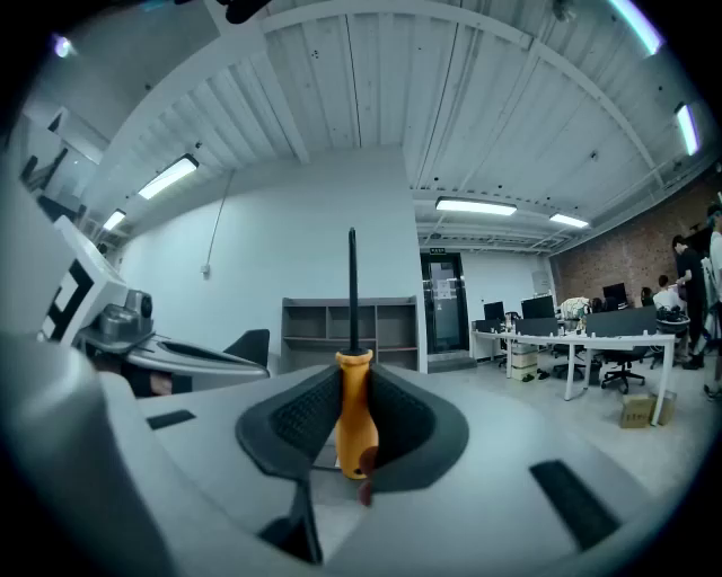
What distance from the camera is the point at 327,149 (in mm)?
1499

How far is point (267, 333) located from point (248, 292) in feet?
1.327

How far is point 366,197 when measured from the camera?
132.5 cm

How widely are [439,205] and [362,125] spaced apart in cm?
121.2

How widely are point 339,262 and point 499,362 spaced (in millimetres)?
4292

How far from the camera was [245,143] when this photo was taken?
49.61 inches

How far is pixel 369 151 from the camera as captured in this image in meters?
1.450

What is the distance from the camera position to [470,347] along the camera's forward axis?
133.41 inches

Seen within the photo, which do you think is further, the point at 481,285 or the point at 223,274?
the point at 481,285

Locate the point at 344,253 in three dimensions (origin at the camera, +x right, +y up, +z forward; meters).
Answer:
(-0.110, 0.224, 1.235)

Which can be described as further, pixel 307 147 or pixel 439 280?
pixel 439 280

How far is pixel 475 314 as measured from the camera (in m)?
3.536

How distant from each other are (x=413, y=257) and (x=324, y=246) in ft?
2.192

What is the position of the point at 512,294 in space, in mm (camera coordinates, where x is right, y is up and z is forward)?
(3936, -293, 3497)

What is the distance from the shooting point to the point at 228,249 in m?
1.319

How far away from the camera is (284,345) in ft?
3.437

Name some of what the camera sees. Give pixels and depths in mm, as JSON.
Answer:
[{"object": "screwdriver", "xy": [355, 414], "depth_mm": 97}]

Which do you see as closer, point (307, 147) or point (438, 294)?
point (307, 147)
